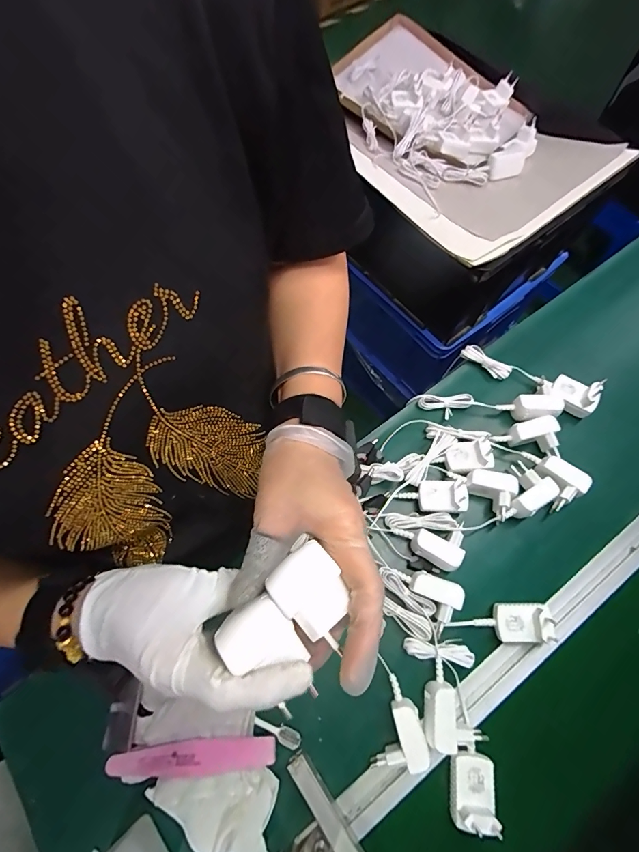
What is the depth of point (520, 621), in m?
0.43
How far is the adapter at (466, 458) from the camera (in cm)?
51.6
